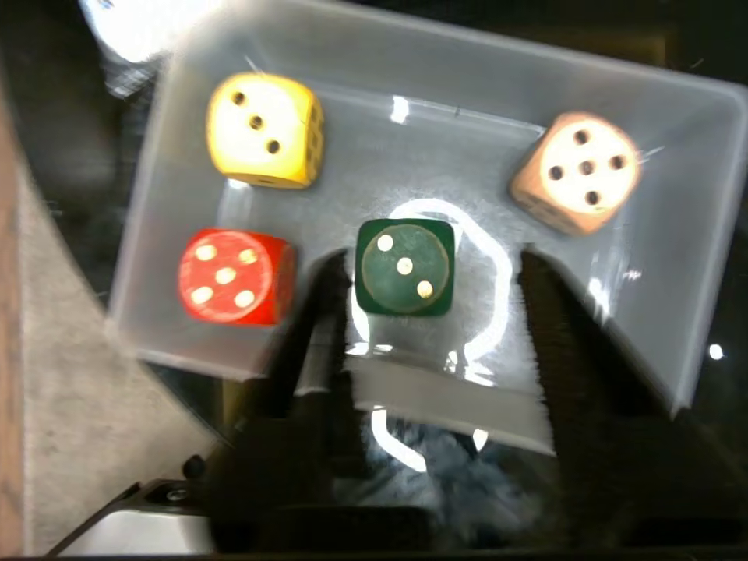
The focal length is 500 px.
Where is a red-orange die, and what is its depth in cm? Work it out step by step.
Pixel: (238, 263)
Edges: (179, 272), (293, 282)
Apparent size = √((293 - 179)² + (282 - 272)²) = 114 px
Real size ≈ 6.4 cm
Distance = focal length · real size / apparent size = 500 · 6.4 / 114 = 28.1 cm
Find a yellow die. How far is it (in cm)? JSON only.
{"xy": [266, 111], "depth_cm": 26.6}
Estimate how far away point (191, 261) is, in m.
0.277
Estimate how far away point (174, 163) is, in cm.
26.6
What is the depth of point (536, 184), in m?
0.262
